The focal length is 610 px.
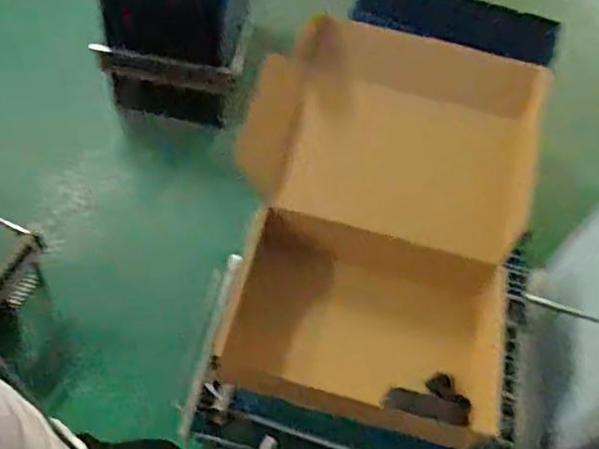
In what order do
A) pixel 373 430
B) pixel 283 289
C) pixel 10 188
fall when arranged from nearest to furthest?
pixel 373 430 < pixel 283 289 < pixel 10 188

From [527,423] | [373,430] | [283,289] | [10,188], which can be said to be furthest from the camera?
[10,188]

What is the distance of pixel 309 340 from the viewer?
3.111 ft

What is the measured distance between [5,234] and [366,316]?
92.4 cm

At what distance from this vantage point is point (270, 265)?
100.0 cm

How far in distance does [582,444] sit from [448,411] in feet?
1.87

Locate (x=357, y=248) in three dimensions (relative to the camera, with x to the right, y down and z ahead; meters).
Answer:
(0.090, 0.040, 0.982)

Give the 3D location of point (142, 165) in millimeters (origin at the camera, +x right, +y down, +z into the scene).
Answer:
(-449, -165, 1724)

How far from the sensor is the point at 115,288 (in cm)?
172.3

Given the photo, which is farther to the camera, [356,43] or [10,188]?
[10,188]

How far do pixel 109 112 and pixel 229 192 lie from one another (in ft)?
1.30

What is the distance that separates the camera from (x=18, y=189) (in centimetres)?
167.5

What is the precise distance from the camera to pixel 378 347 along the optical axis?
927 millimetres

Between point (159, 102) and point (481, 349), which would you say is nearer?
point (481, 349)

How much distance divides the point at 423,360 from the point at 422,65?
48.5cm

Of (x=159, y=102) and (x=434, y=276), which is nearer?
(x=434, y=276)

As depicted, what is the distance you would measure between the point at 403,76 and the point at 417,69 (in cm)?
2.5

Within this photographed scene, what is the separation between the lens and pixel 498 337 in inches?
35.81

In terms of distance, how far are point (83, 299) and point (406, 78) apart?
1.08 meters

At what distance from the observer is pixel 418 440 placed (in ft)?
2.83

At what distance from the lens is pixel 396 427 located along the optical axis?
860 mm

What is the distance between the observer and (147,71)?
5.504 ft

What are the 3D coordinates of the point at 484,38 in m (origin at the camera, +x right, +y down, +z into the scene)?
(0.497, -0.499, 1.788)
